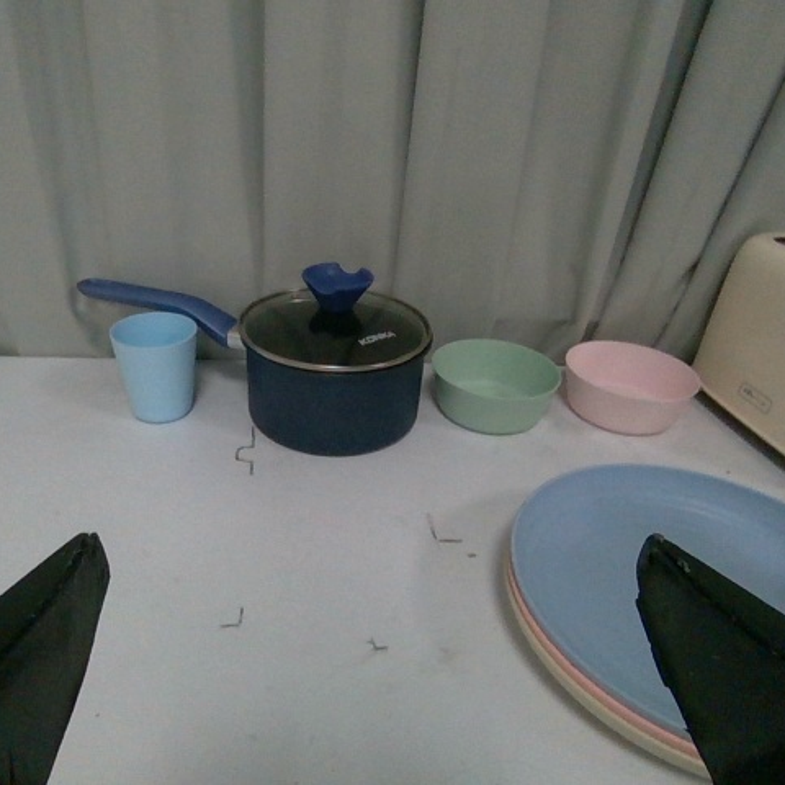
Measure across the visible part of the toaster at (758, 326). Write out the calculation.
Real size ≈ 18.3 cm
Opposite edges: (758, 236), (758, 435)
Apparent size = 435 - 236 = 199 px
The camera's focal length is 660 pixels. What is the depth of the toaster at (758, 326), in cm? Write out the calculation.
Depth = focal length · real size / apparent size = 660 · 18.3 / 199 = 60.7 cm
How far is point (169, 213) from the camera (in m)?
0.591
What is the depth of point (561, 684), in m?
0.353
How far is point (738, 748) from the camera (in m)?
0.080
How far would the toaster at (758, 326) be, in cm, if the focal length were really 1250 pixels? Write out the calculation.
Depth = focal length · real size / apparent size = 1250 · 18.3 / 199 = 114.9 cm
